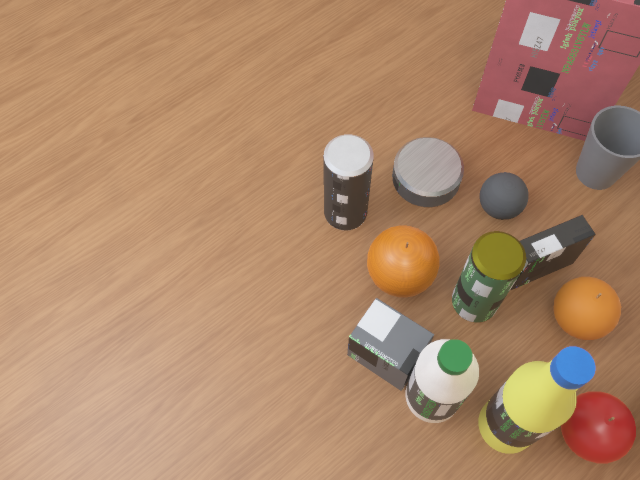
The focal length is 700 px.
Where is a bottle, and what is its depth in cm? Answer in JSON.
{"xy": [441, 380], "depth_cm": 64.7}
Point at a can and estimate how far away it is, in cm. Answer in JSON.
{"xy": [347, 181], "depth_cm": 74.5}
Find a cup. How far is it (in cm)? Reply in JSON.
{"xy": [616, 138], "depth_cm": 85.9}
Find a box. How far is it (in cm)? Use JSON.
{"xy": [388, 343], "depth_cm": 72.3}
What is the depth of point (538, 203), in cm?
86.9
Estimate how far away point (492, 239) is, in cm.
69.9
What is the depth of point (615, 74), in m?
0.792
